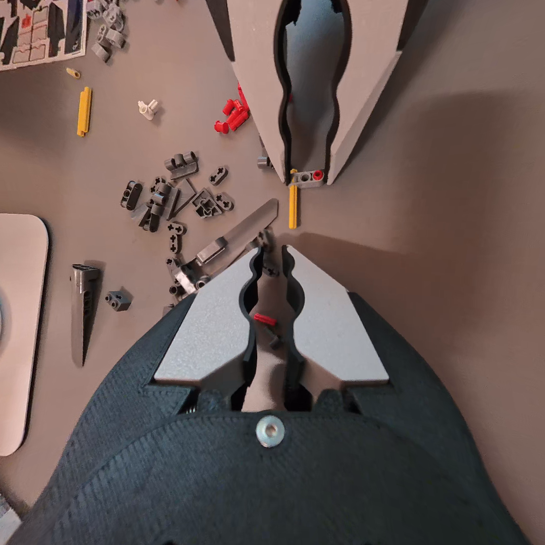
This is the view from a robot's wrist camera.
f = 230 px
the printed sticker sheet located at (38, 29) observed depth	23.1cm
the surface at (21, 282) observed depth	21.7cm
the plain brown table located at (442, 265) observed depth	12.9cm
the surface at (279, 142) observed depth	12.3cm
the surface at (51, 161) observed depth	21.9cm
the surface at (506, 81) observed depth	12.5cm
